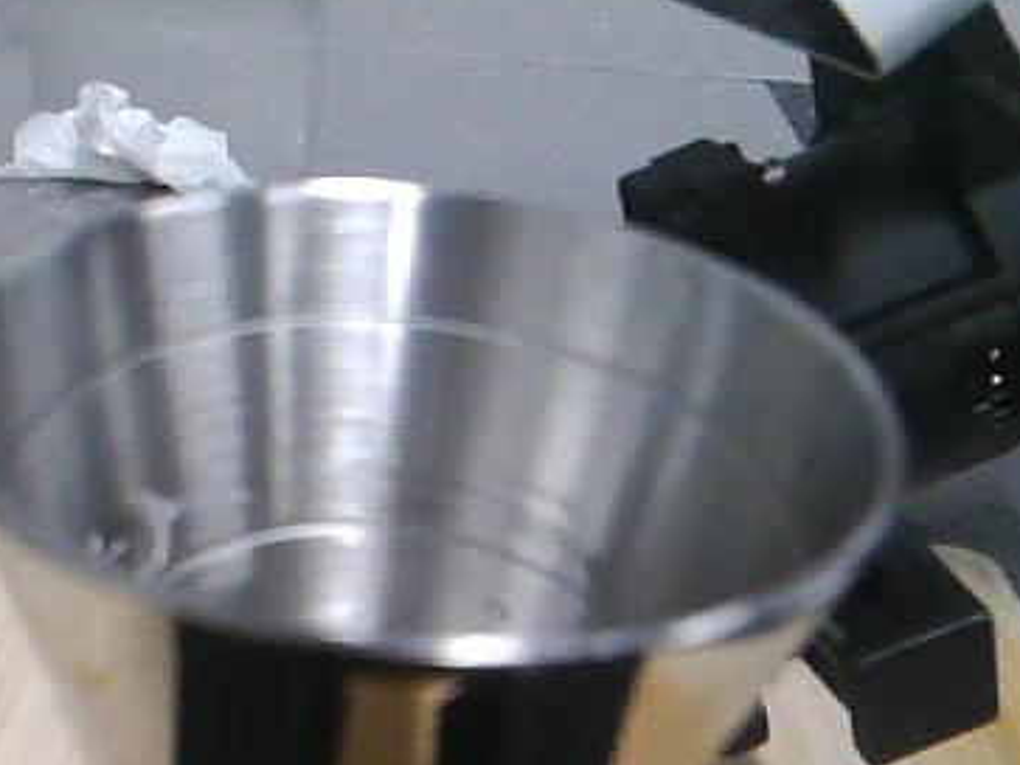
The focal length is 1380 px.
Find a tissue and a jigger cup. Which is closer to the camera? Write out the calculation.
Tissue: at (96, 142), depth ≈ 50.2 cm
Jigger cup: at (420, 516), depth ≈ 9.3 cm
Compare the depths: 9.3 < 50.2
Closer: jigger cup
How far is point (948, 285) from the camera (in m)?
0.21
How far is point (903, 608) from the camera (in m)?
0.19
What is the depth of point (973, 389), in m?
0.22
